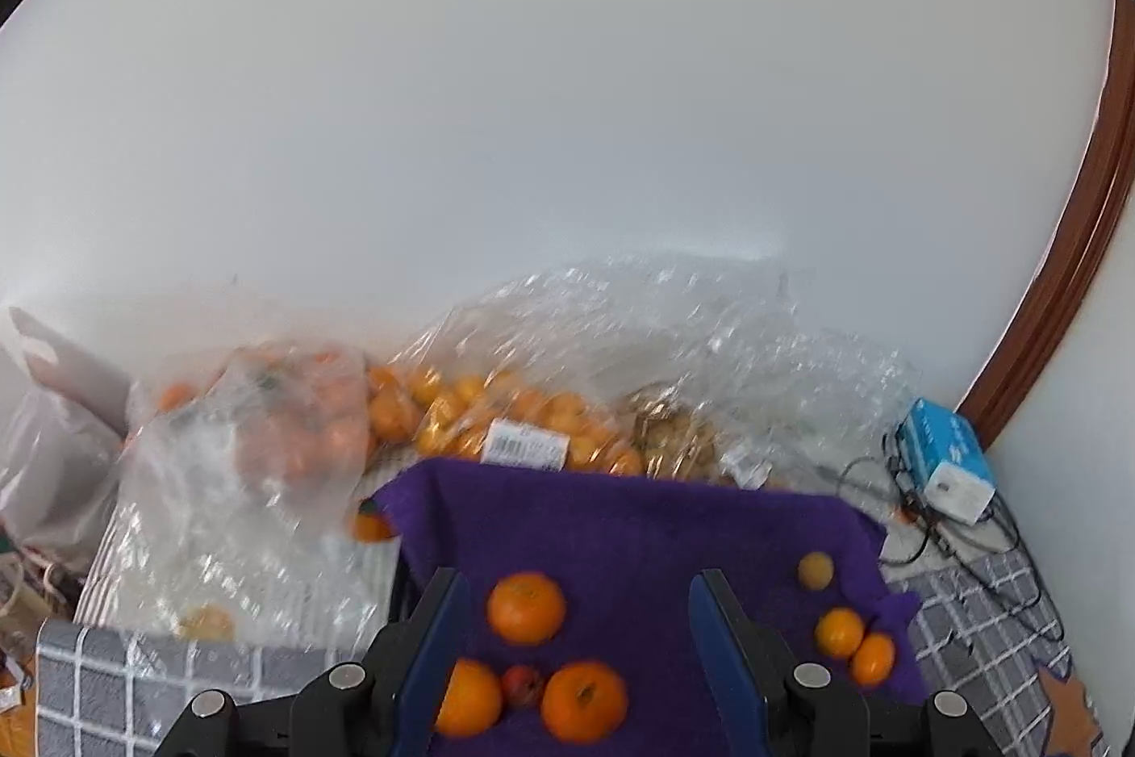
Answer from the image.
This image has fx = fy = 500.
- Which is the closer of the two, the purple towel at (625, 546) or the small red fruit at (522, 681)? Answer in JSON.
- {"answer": "small red fruit"}
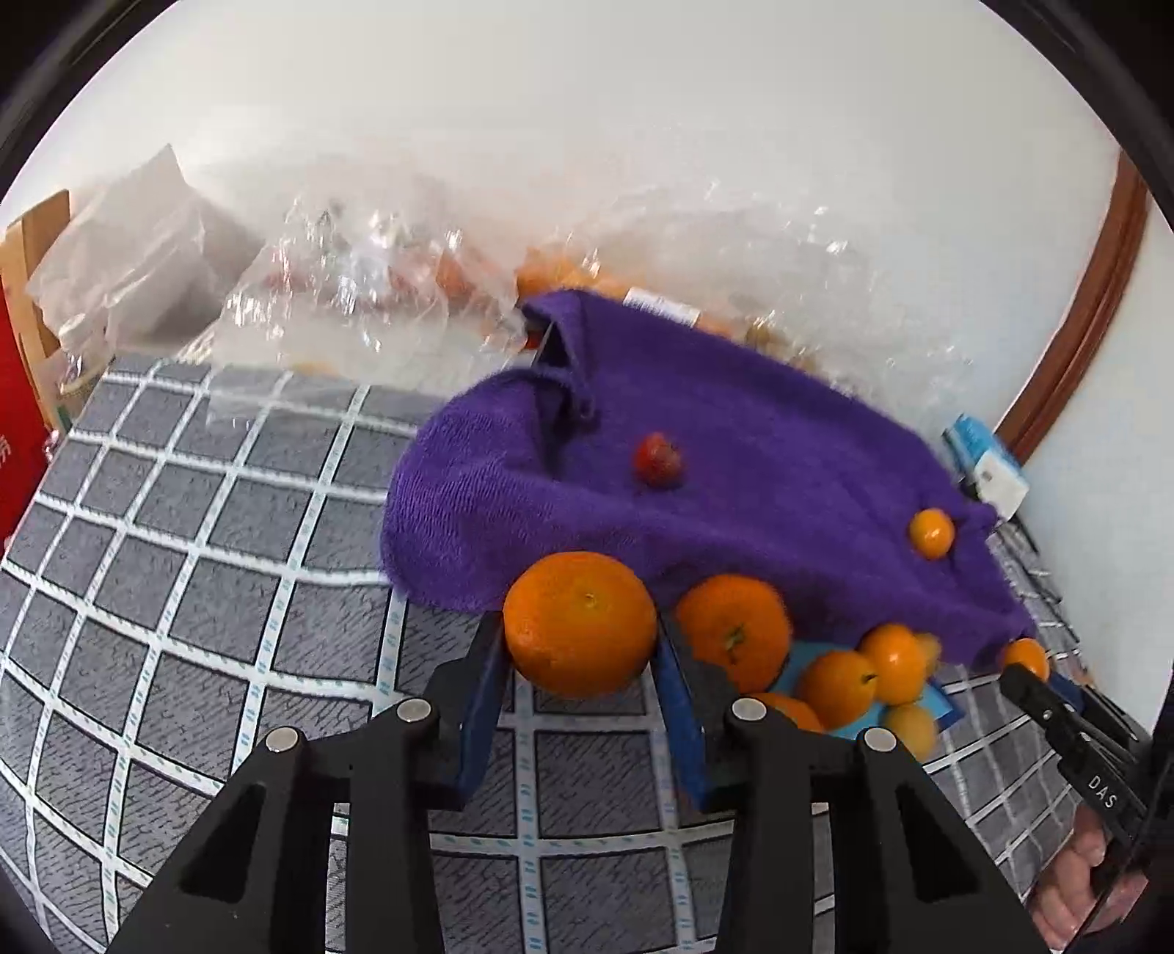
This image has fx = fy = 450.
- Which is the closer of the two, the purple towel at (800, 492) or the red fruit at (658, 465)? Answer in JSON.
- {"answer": "red fruit"}
